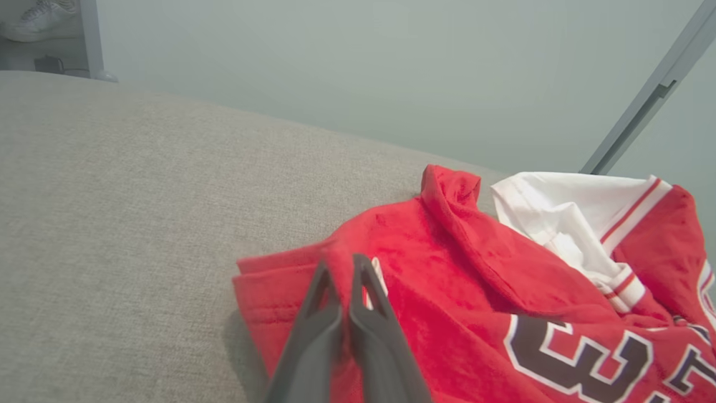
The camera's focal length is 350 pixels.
- Am I right that the shoe at (35,19) is closer to the camera than the spot at (538,158), or not?
A: No B: Yes
- A
- I'd like the distance from the camera to the spot at (28,297).
A: 26.9 centimeters B: 14.5 centimeters
- B
- camera to the spot at (142,68) distance pls
A: 61.6 centimeters B: 8.6 centimeters C: 31.9 centimeters D: 16.6 centimeters
- A
- How far does the camera sit from the spot at (687,212)?
A: 25.5 centimeters B: 16.5 centimeters C: 39.3 centimeters D: 10.7 centimeters
- A
- From where this photo was taken, how far away is the spot at (492,293)?
A: 20.4 centimeters B: 33.9 centimeters C: 56.4 centimeters D: 12.3 centimeters
- A
- Tell me how far it is between the spot at (142,68) and the shoe at (35,19).
A: 95.1 centimeters B: 148.4 centimeters
- A
- How far from the spot at (180,49) is the spot at (538,158)?
A: 147.4 centimeters B: 70.9 centimeters
- B
- the depth at the spot at (16,87)?
A: 4.0 centimeters B: 7.8 centimeters C: 15.0 centimeters D: 28.9 centimeters
- D
